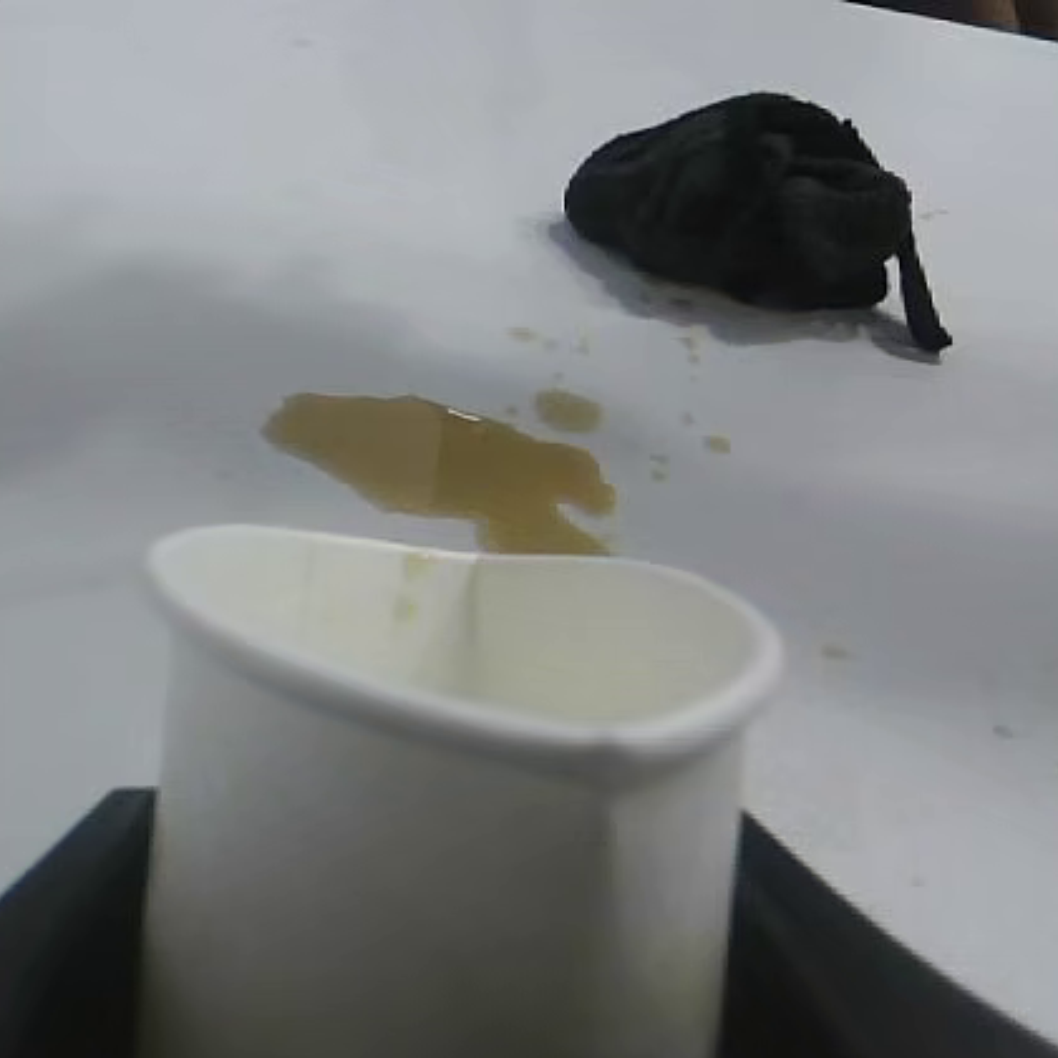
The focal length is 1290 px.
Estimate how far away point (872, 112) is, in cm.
51.4
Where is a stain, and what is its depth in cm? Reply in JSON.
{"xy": [421, 459], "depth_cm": 28.7}
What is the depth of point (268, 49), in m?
0.499
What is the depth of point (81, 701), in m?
0.216
